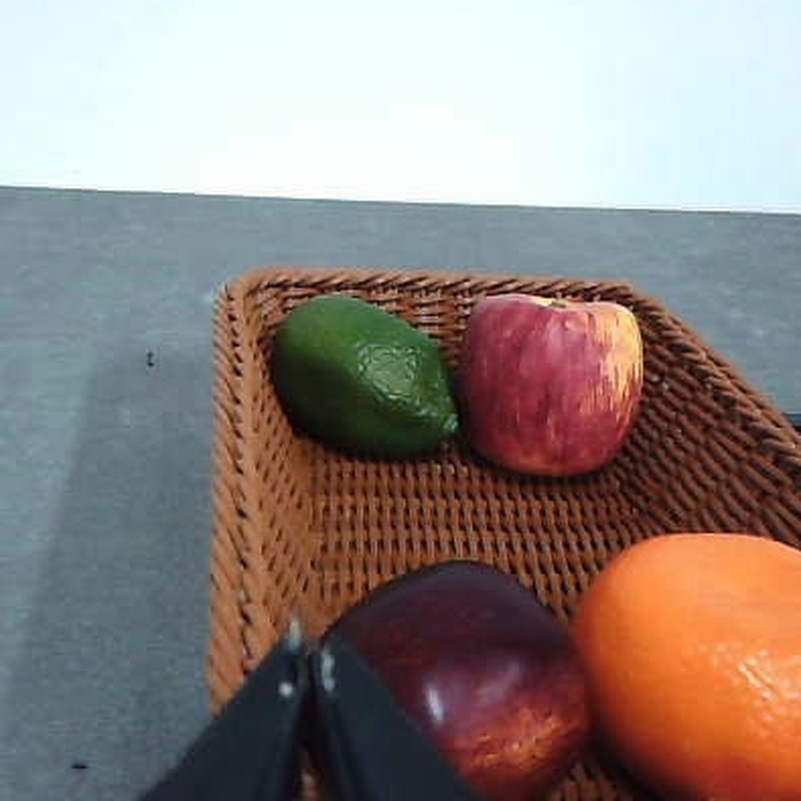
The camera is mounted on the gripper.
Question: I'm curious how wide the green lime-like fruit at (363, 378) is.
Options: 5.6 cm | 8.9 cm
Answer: 5.6 cm

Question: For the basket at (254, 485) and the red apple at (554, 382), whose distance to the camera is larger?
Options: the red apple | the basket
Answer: the red apple

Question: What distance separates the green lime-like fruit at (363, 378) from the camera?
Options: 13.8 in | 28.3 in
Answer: 13.8 in

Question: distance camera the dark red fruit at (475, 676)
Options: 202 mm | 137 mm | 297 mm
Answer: 202 mm

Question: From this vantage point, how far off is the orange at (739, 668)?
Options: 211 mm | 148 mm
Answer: 211 mm

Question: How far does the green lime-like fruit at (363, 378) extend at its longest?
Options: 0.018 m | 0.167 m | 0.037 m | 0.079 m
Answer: 0.079 m

